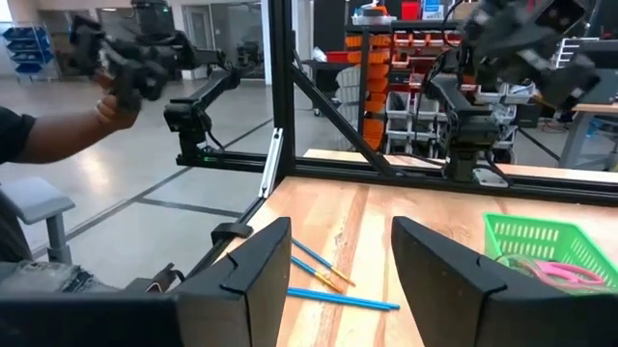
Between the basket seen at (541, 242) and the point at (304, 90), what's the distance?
463 millimetres
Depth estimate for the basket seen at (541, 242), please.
415 millimetres
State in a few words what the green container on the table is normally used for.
Holding or carrying small items
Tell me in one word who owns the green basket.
Unknown
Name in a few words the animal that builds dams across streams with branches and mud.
The beaver
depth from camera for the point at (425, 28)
1973 millimetres
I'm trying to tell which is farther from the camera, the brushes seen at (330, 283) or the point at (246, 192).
The point at (246, 192)
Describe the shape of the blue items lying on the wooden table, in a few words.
Long, thin and straight
